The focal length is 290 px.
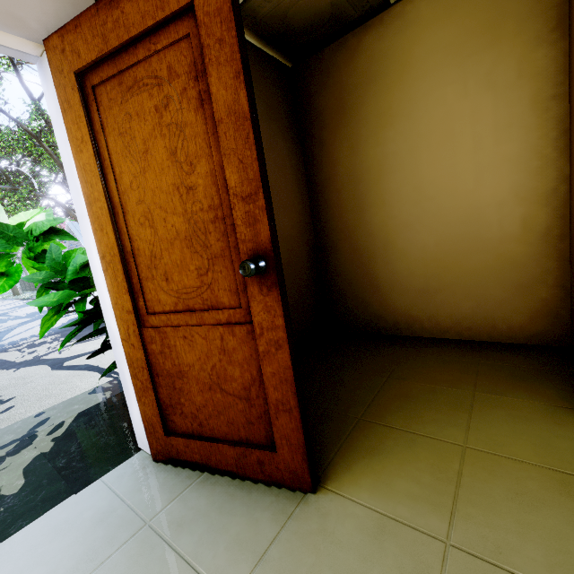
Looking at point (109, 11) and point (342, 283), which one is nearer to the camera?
point (109, 11)

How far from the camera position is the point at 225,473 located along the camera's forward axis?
140 cm

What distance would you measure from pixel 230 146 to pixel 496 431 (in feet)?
5.81

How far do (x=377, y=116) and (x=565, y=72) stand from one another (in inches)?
47.1

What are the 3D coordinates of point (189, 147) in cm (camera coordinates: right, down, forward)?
(-39, -55, 114)

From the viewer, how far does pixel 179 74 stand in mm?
1093

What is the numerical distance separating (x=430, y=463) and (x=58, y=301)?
2566 millimetres

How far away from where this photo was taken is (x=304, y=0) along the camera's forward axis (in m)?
2.10

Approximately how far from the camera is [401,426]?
5.08 ft

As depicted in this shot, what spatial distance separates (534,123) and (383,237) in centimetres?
125

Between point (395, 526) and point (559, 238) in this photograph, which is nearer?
point (395, 526)

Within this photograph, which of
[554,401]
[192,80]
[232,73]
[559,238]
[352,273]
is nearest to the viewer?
[232,73]

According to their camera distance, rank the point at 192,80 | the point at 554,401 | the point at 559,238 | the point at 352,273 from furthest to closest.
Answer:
the point at 352,273
the point at 559,238
the point at 554,401
the point at 192,80

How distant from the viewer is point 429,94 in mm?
2244

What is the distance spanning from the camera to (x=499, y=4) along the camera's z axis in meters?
1.91

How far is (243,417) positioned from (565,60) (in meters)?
2.83

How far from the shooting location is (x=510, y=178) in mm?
2068

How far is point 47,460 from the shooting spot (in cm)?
175

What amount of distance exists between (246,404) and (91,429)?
4.86 feet

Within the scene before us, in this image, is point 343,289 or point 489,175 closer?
point 489,175

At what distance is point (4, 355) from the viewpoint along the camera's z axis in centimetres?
611

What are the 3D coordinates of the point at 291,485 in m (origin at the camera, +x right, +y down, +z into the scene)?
(0.02, 0.87, 1.26)

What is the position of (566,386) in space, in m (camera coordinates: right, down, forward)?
(1.61, 0.57, 1.66)
